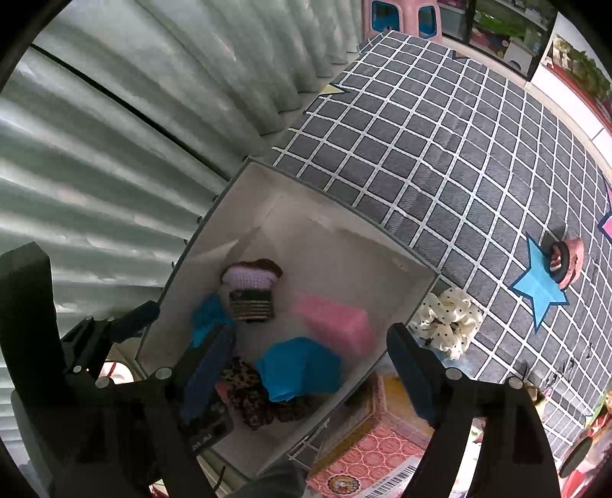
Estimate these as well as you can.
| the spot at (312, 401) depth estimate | 245 millimetres. |
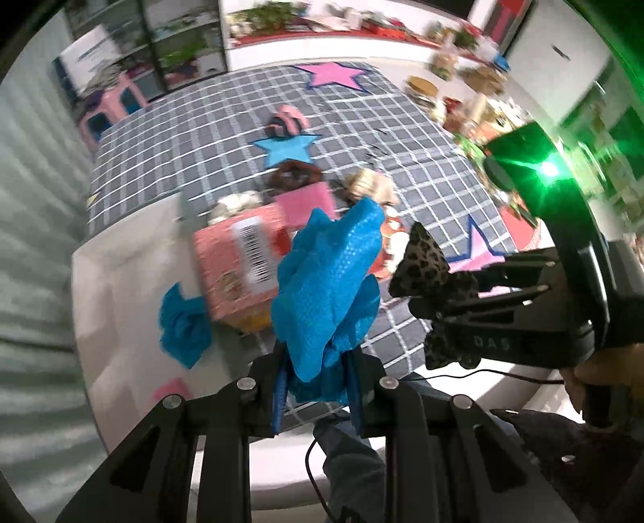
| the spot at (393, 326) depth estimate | 305 millimetres. |
